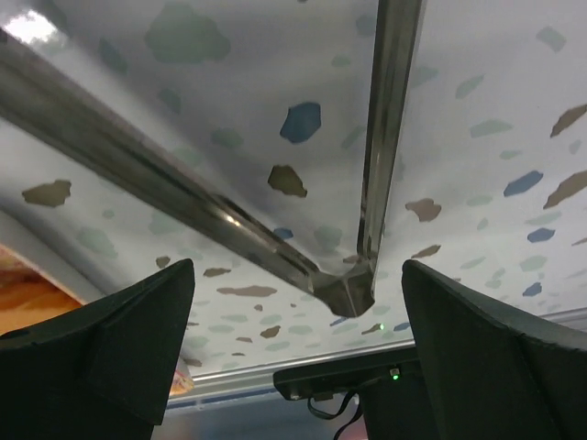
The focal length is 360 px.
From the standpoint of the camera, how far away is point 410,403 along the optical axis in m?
0.279

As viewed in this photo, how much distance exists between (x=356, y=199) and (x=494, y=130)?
2.14 inches

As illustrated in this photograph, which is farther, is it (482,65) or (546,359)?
(482,65)

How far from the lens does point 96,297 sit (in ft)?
0.524

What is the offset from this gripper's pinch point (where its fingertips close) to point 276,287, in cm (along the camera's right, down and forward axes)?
(-1.1, 1.5, 4.3)

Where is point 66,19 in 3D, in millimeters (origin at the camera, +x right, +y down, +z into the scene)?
(-54, -47, 82)

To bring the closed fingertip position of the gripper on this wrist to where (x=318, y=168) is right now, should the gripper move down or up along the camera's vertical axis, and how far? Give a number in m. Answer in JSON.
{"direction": "up", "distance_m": 0.038}

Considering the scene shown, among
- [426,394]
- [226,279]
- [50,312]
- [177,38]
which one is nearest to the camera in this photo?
[177,38]

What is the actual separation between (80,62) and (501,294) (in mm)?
255

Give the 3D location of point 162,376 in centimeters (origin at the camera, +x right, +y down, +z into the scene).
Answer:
(-4.5, 4.9, 11.6)

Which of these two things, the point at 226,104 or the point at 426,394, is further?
the point at 426,394

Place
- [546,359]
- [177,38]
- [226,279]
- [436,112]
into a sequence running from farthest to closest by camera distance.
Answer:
1. [226,279]
2. [436,112]
3. [177,38]
4. [546,359]

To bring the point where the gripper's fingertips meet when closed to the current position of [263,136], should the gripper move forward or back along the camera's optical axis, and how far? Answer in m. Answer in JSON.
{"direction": "back", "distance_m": 0.035}

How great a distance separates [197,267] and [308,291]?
6.0 cm

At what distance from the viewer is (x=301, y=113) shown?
4.32 inches

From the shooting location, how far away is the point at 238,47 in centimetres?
9.2

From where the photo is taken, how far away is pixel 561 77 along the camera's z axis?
11.0cm

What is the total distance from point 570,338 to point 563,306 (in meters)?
0.247

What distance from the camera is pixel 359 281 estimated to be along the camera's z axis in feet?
0.627

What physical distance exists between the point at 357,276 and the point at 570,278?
0.152m

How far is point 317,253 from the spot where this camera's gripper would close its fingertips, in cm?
2.5

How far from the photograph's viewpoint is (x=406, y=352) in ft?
0.972

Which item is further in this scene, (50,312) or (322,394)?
(322,394)

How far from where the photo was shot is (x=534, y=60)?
0.343 feet

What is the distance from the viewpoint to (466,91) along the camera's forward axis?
110 millimetres

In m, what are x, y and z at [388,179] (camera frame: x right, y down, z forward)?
(0.033, -0.017, 0.135)

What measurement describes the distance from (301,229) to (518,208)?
100mm
